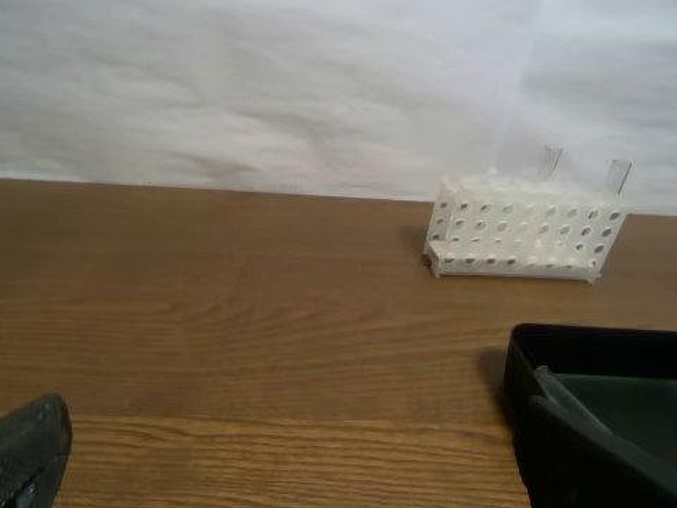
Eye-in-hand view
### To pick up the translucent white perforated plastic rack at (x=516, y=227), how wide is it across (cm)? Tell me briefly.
The translucent white perforated plastic rack at (x=516, y=227): about 9.9 cm.

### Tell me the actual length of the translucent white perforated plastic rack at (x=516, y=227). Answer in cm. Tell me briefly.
Maybe 18.9 cm.

